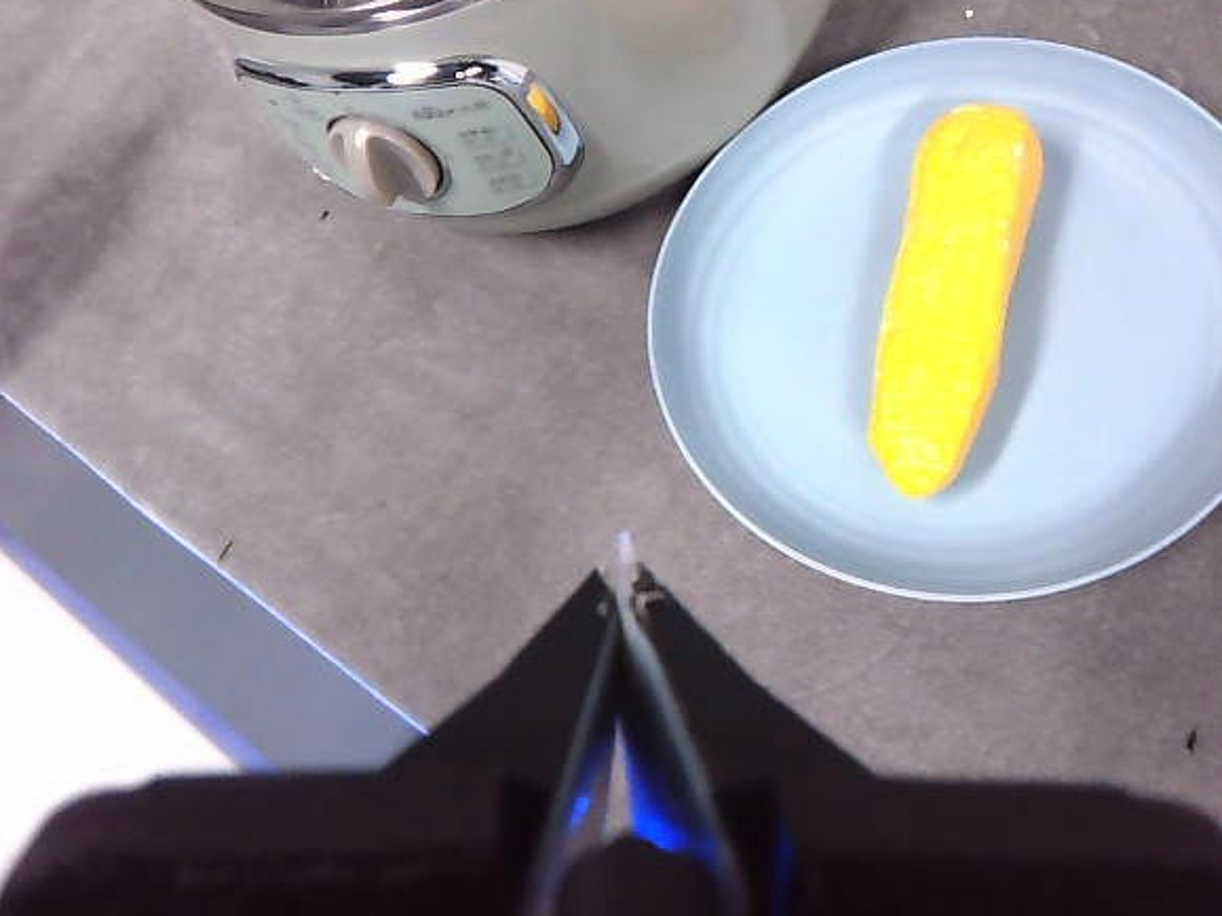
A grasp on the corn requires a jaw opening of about 3.6 cm.
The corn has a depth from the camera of 29.7 cm.
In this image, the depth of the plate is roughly 30.5 cm.
